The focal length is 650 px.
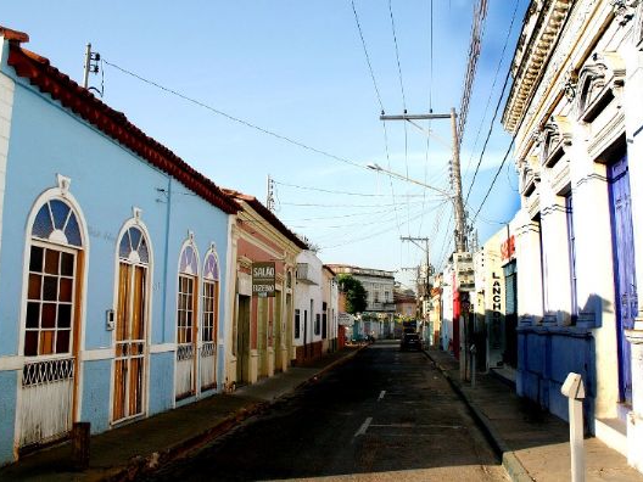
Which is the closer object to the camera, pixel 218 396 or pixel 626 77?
pixel 626 77

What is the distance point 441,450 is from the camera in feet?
30.5

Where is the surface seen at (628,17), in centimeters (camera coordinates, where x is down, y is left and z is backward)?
(-265, -365, -771)

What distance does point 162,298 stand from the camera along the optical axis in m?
12.4

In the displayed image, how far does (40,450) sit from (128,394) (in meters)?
2.80

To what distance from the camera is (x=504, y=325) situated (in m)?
21.0

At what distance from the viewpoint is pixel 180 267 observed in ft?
43.8

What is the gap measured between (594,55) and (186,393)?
1001 centimetres

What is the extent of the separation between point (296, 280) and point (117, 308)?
679 inches

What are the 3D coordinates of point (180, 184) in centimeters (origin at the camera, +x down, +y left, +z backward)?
(-117, 290, -1346)

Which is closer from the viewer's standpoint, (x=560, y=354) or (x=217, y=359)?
(x=560, y=354)

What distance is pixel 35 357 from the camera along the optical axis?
8.19 m

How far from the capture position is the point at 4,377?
7.47 m

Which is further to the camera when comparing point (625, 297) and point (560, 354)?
point (560, 354)

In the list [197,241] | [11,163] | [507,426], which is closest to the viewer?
[11,163]

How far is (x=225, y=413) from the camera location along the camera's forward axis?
12.7 metres

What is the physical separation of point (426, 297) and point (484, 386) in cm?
4658

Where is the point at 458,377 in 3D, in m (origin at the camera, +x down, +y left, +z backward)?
(4.51, -4.51, -21.42)

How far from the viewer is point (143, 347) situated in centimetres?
1161

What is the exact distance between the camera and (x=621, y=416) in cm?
886

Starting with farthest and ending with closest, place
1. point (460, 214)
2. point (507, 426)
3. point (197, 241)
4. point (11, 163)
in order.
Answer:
point (460, 214) > point (197, 241) > point (507, 426) > point (11, 163)

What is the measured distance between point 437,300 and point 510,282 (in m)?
33.2

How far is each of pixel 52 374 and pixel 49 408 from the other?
1.43ft
